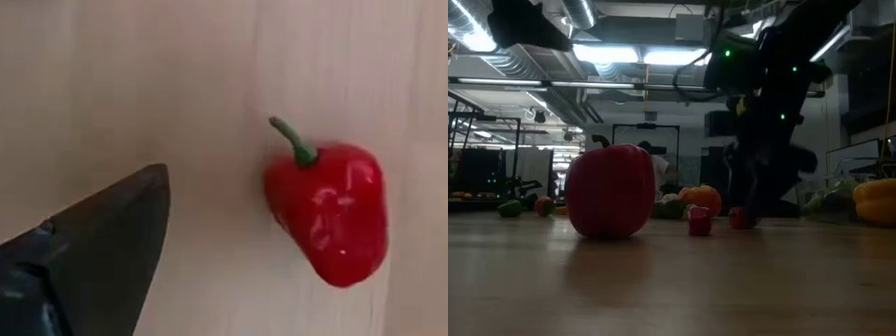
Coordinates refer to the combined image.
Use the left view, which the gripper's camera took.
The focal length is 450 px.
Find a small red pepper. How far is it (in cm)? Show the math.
Pixel: (330, 207)
Endpoints: (325, 145), (325, 280)
Size in pixels = 280 - 145 = 135 px
Real size ≈ 3.2 cm
Depth = focal length · real size / size in pixels = 450 · 3.2 / 135 = 10.7 cm
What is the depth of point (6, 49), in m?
0.11
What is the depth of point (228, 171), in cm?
12.3
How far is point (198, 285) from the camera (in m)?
0.12
